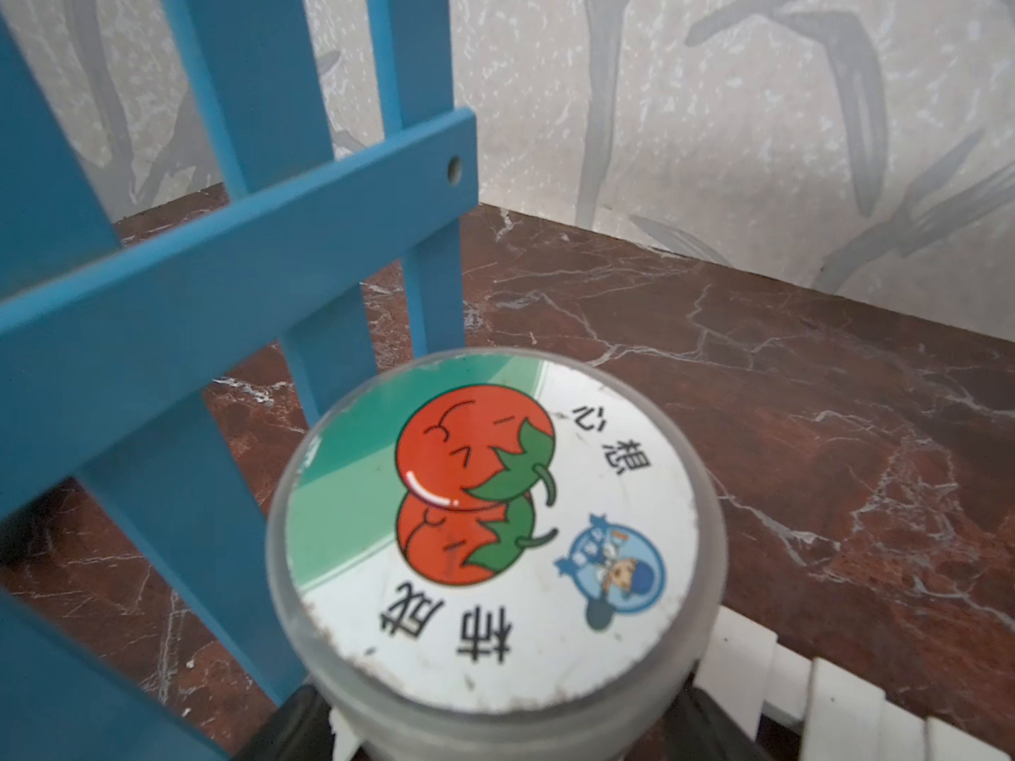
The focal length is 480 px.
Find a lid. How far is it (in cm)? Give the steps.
Pixel: (490, 524)
Endpoints: (284, 543), (697, 519)
Span in the image = √((697 − 284)² + (543 − 519)²) = 414 px
Actual span ≈ 7.1 cm
Distance from the camera = focal length × actual span ÷ span in the image = 480 × 7.1 ÷ 414 = 8.2 cm
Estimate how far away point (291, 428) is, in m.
0.252
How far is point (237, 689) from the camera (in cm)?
16.6
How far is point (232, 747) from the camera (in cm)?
15.4
